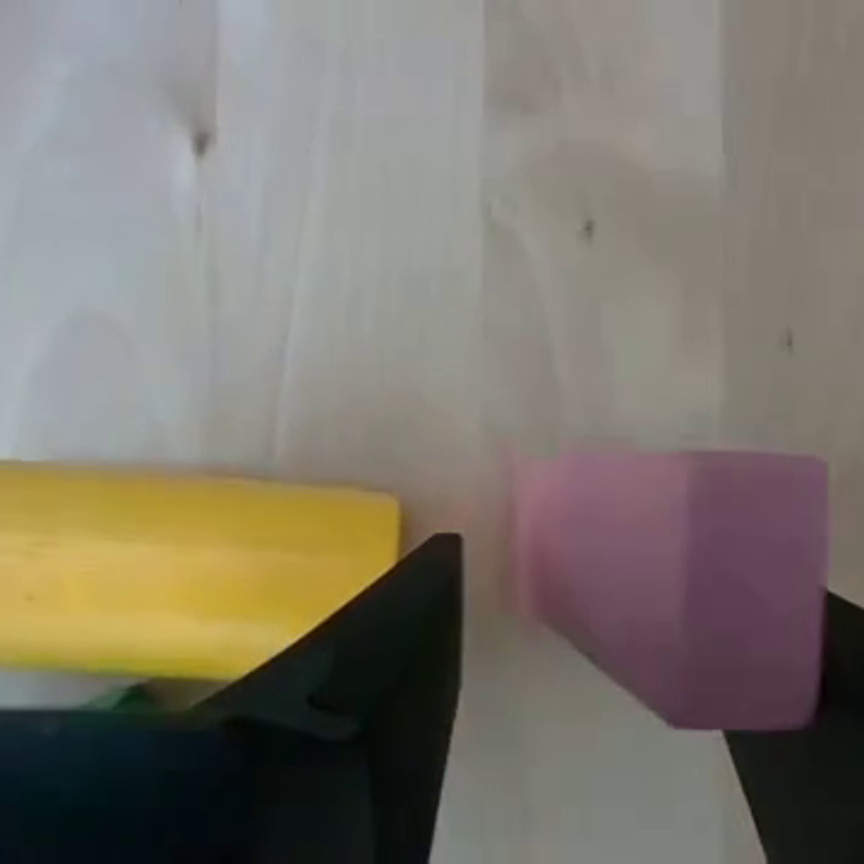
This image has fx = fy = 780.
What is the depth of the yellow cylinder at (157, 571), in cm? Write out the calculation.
Real span ≈ 2.7 cm
Opposite edges: (150, 676), (164, 475)
Span in the image = √((164 − 150)² + (676 − 475)²) = 201 px
Depth = focal length × real span / span in the image = 780 × 2.7 / 201 = 10.5 cm
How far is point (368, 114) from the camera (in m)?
0.138
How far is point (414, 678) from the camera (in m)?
0.073
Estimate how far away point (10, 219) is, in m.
0.126
